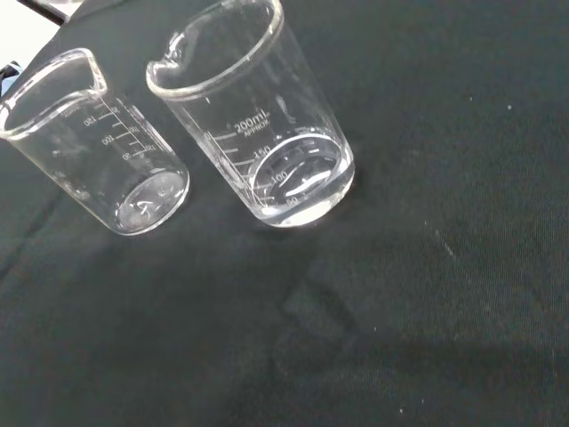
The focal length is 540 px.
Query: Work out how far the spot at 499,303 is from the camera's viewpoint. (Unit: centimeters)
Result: 20.6 cm
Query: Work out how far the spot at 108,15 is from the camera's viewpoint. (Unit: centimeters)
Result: 63.2 cm
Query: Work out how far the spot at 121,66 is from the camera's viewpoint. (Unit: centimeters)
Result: 52.2 cm
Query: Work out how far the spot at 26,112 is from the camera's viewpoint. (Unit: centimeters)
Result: 31.7 cm
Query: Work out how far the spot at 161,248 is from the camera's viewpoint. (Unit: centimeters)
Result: 31.9 cm
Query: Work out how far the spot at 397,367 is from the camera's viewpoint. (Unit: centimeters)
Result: 20.7 cm
